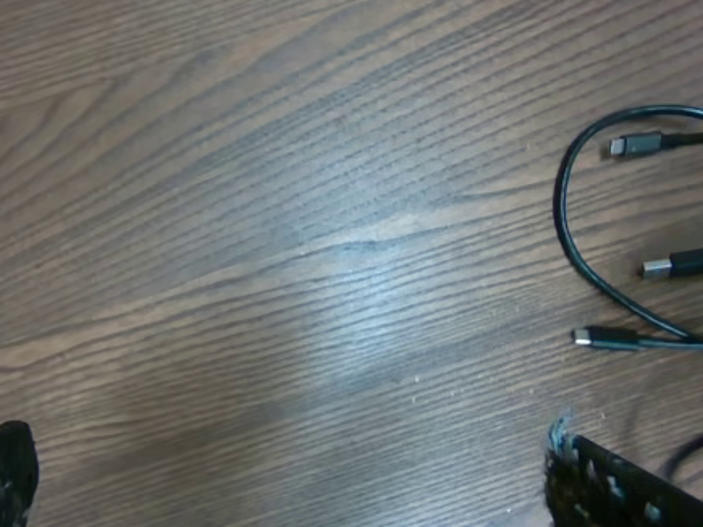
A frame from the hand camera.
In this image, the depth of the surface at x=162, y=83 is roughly 11.0 in.
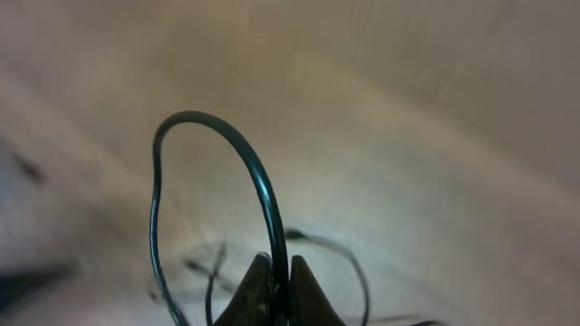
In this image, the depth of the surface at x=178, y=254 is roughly 15.7 in.
